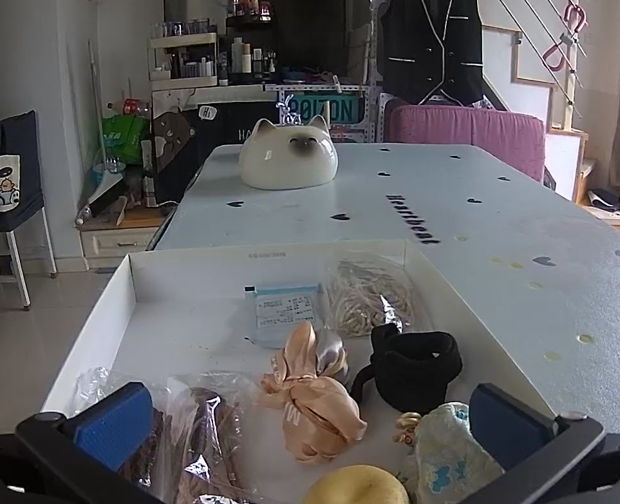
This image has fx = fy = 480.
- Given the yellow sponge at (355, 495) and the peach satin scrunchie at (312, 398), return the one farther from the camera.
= peach satin scrunchie
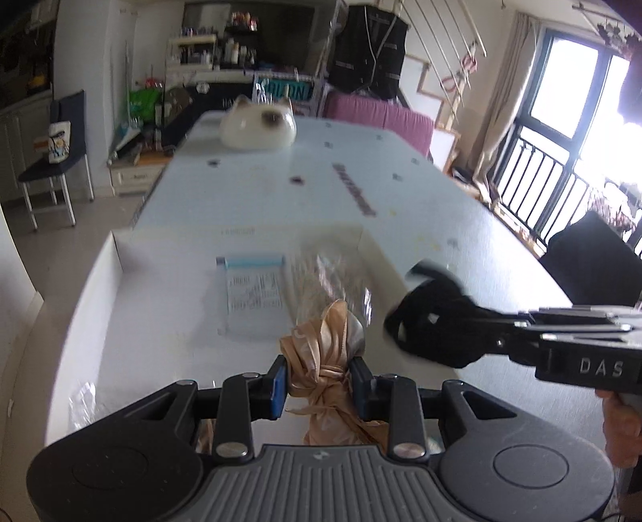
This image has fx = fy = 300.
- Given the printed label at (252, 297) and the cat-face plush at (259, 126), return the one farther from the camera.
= cat-face plush
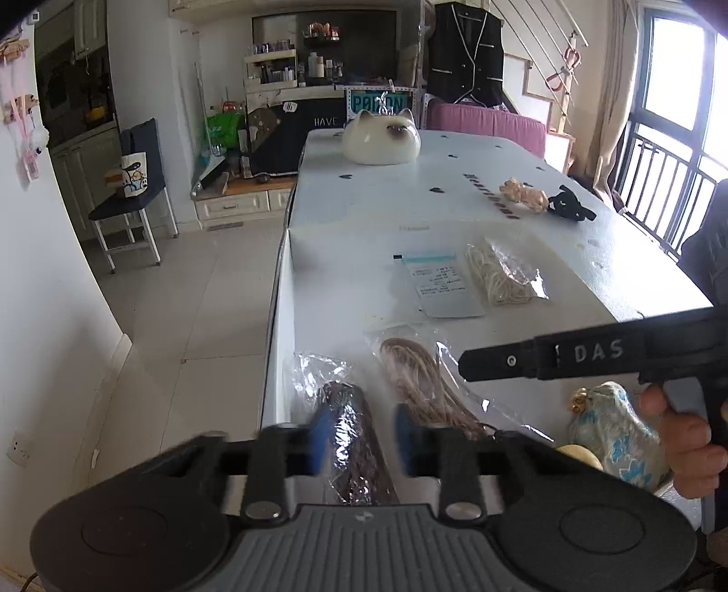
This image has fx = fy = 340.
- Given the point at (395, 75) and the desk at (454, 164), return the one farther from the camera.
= point at (395, 75)
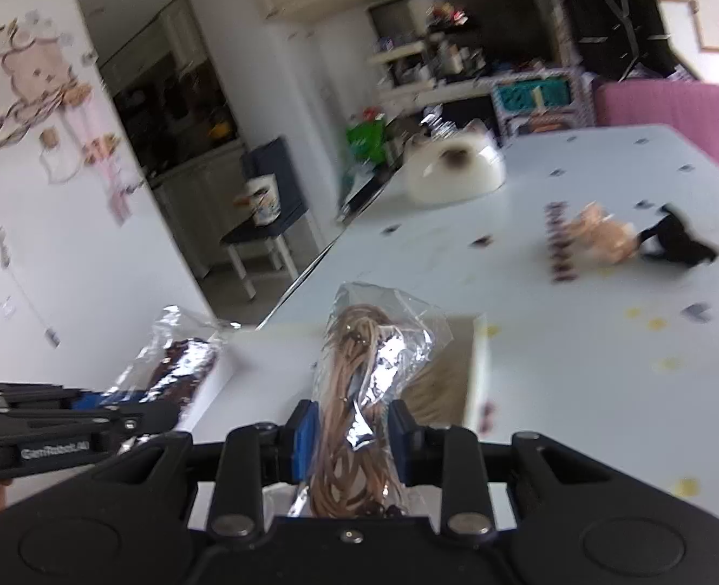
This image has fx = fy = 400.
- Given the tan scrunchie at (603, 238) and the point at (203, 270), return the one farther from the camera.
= point at (203, 270)
